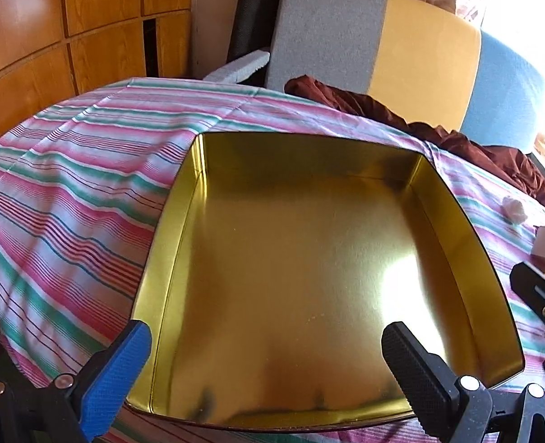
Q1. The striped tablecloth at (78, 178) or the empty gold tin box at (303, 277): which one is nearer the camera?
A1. empty gold tin box

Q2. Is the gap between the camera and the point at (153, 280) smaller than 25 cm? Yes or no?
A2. yes

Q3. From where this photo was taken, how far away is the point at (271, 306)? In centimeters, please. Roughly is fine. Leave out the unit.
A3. 21

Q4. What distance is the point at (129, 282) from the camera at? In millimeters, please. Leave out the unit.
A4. 208

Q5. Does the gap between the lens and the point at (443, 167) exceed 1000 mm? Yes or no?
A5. no

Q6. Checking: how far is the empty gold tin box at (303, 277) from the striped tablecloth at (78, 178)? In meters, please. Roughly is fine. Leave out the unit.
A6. 0.31

